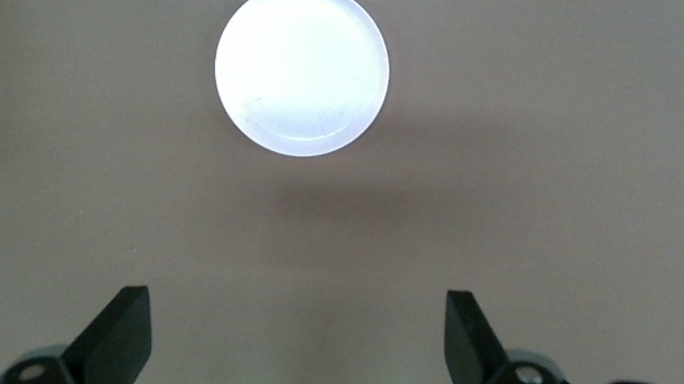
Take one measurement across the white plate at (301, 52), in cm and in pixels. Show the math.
Real size ≈ 18.6 cm
Edges: (215, 69), (388, 69)
Size in pixels = 388 - 215 = 173 px
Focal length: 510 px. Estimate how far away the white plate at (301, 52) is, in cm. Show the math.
Depth = focal length * real size / size in pixels = 510 * 18.6 / 173 = 54.8 cm
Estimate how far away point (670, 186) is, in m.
0.566
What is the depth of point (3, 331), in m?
0.627
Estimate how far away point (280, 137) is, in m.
0.560
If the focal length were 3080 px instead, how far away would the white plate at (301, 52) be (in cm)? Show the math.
Depth = focal length * real size / size in pixels = 3080 * 18.6 / 173 = 331.1 cm
